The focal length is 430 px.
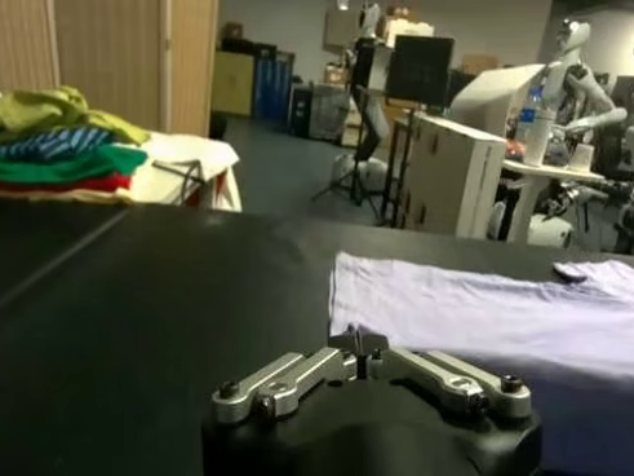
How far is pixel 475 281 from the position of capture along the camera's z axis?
52.1 cm

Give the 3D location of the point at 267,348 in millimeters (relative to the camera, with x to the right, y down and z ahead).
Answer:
(-42, 95, 370)

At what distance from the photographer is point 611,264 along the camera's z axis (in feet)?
2.112

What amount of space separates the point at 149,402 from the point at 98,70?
82.61 inches

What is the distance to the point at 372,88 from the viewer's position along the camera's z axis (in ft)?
9.939

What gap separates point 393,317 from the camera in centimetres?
42.5

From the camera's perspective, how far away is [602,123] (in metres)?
2.432

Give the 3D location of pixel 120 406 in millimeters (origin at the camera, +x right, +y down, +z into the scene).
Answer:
(-133, 114, 293)

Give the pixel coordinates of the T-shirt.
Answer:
[508,324]

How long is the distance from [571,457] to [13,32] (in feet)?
7.809

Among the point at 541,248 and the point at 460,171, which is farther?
the point at 460,171

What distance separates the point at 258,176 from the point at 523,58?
17.363 ft

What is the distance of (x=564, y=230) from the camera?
283.6 centimetres

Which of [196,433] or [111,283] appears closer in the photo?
[196,433]

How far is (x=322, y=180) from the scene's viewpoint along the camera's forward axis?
4127 mm

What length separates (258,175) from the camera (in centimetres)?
399.8

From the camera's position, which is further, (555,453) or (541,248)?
(541,248)

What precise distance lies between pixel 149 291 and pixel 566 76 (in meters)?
2.962
